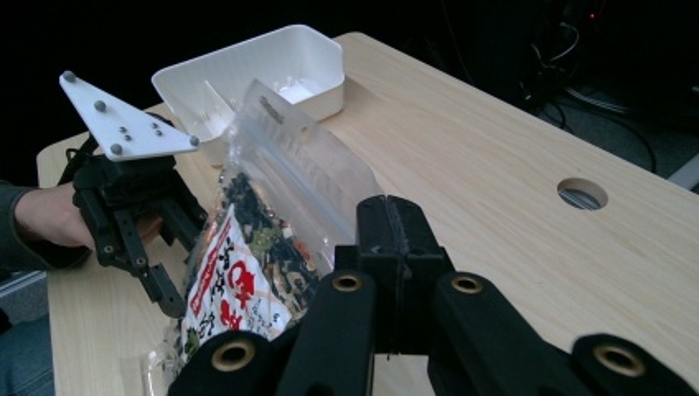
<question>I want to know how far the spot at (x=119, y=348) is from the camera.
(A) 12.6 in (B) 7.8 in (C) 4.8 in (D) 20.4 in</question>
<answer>(A) 12.6 in</answer>
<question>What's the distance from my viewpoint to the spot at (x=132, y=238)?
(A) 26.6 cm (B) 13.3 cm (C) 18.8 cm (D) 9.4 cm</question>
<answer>(A) 26.6 cm</answer>
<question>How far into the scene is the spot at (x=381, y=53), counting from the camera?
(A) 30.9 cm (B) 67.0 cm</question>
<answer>(B) 67.0 cm</answer>
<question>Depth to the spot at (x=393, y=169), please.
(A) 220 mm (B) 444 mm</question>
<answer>(B) 444 mm</answer>
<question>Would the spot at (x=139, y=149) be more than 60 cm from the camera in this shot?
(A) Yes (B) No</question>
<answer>(B) No</answer>
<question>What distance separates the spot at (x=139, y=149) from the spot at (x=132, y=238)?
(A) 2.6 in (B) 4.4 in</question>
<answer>(A) 2.6 in</answer>
